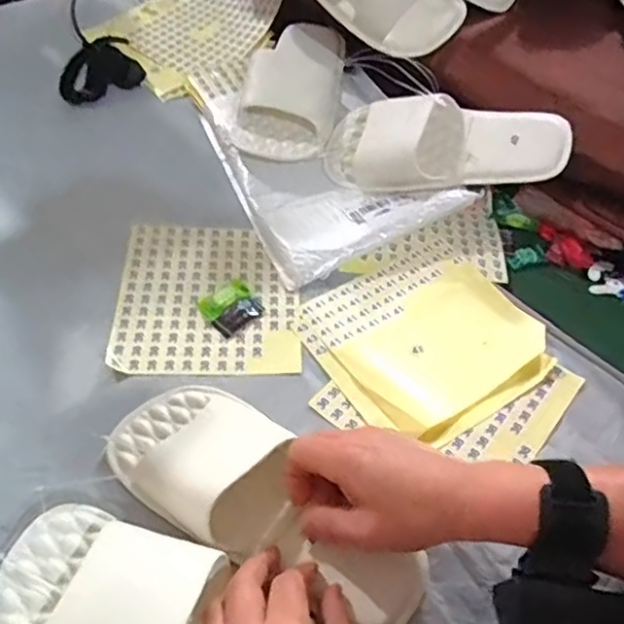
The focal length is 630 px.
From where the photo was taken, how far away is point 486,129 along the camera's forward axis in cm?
61.9

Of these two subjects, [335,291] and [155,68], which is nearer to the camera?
[335,291]

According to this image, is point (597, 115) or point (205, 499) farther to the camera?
point (597, 115)

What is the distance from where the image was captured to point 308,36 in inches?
29.00

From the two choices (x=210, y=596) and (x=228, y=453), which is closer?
(x=210, y=596)

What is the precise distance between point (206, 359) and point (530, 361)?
0.270m

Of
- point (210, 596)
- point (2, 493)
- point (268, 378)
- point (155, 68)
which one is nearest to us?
point (210, 596)

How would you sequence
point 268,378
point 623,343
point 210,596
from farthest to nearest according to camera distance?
1. point 623,343
2. point 268,378
3. point 210,596

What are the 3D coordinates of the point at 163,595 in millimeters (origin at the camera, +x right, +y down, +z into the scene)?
(-87, 166, 366)

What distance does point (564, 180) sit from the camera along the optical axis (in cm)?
59.0

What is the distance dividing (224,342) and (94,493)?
0.156 metres

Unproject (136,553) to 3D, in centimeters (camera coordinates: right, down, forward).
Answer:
(-10.6, 14.6, 37.9)

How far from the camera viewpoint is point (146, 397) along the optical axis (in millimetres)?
484

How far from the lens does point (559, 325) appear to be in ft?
1.835

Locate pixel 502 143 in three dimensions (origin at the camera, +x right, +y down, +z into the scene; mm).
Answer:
(184, -163, 604)

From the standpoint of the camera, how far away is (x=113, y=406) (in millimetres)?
478

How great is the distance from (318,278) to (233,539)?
9.78 inches

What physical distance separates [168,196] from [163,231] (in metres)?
0.053

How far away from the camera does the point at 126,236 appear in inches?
23.22

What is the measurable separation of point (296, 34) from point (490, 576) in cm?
60.8

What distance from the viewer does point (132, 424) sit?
46.1 centimetres

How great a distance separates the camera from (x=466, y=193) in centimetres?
59.7

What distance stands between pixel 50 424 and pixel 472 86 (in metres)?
0.521
